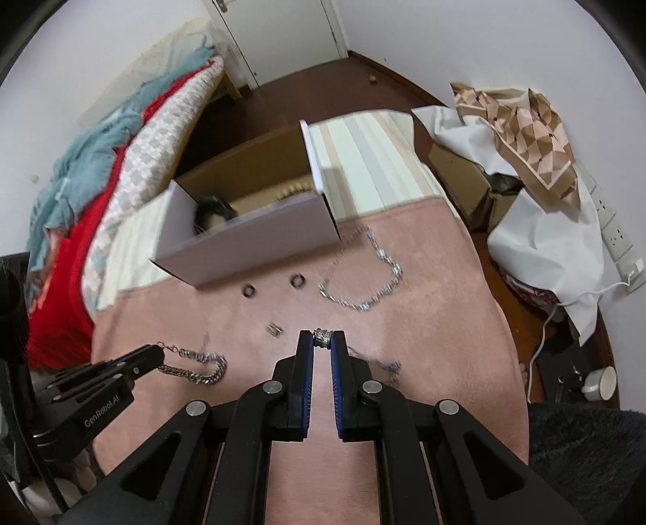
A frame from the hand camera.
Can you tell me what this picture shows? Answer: A robotic gripper holds a small silver ring above a pink cloth with chains, rings and an open box on it, with a bed in the background.
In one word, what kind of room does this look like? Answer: Bedroom
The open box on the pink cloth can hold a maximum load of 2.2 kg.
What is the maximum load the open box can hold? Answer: The open box can hold a maximum load of 2.2 kg.
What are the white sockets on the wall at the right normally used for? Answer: Supplying electrical power
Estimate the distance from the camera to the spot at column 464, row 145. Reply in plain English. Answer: Roughly 52.6 centimetres.
